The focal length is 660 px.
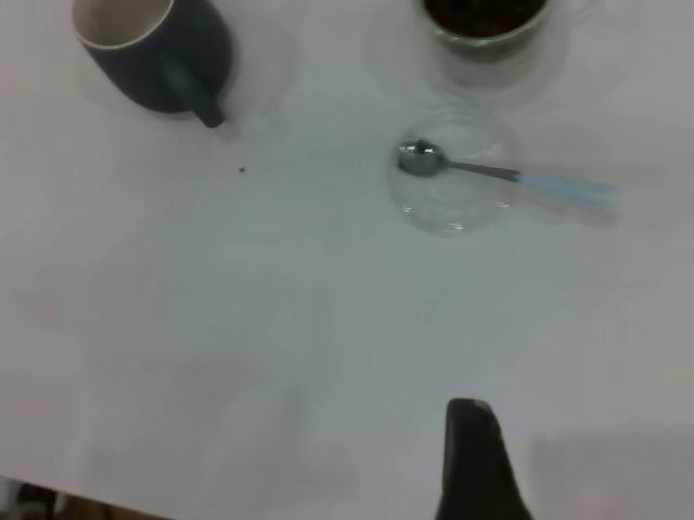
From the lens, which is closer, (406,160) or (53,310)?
(406,160)

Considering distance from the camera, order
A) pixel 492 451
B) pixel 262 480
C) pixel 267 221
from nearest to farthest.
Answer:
pixel 492 451 → pixel 262 480 → pixel 267 221

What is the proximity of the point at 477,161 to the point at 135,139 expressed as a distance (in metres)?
0.260

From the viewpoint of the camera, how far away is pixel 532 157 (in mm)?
429

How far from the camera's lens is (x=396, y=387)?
1.349ft

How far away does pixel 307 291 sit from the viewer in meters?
0.442

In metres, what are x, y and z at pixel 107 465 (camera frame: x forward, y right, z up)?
(0.447, -0.156, -0.134)

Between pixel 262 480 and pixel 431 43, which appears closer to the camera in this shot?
pixel 262 480

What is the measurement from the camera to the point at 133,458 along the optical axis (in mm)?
443

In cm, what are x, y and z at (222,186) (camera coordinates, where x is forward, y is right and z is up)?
(47.9, -8.6, 5.8)

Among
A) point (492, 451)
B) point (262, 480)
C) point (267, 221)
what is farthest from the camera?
point (267, 221)

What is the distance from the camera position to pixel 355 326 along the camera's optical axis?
1.403ft

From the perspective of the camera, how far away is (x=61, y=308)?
48.6cm

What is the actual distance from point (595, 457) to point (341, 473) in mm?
148

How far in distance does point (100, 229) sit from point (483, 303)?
28.5 centimetres

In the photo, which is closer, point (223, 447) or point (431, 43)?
point (223, 447)

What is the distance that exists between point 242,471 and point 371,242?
17.0 cm

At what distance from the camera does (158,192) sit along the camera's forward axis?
491 mm

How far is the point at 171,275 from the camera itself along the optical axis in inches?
18.50

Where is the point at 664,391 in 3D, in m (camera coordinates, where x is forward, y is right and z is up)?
(0.374, 0.181, -0.071)

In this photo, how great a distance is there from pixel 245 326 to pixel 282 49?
212 millimetres

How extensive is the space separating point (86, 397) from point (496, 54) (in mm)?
353

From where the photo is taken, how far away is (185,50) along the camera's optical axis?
0.438 metres
